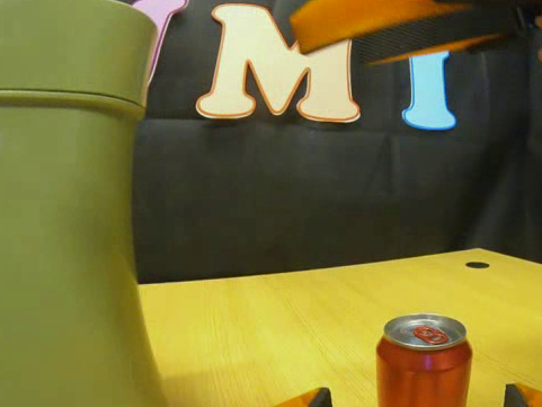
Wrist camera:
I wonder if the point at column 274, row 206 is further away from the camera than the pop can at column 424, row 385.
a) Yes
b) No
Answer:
a) Yes
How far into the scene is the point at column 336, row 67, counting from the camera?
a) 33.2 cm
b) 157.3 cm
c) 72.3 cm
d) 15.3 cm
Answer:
c) 72.3 cm
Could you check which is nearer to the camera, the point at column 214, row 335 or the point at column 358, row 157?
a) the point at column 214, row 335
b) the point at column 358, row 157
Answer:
a) the point at column 214, row 335
